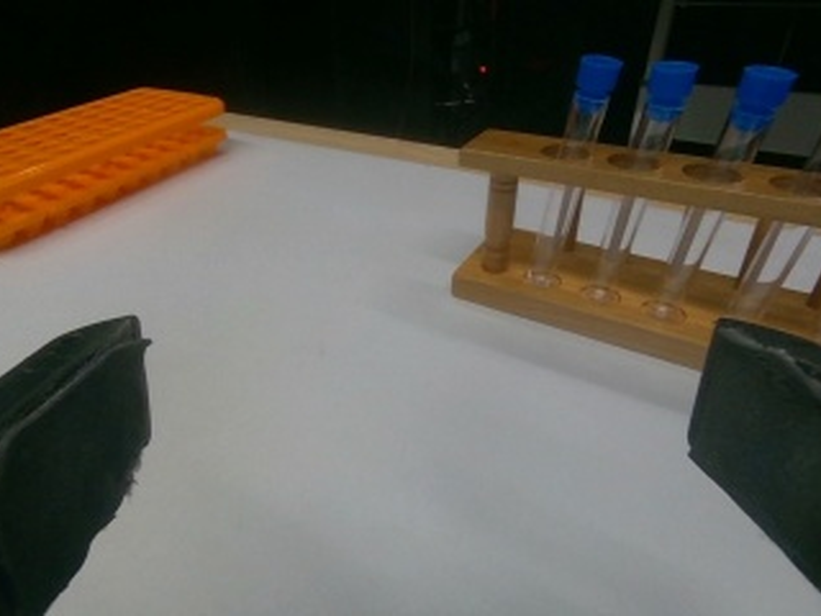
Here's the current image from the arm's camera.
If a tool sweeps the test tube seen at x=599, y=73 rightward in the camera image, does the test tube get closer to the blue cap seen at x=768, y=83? yes
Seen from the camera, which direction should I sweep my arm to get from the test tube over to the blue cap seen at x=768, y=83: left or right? right
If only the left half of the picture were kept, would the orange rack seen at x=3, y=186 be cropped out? no
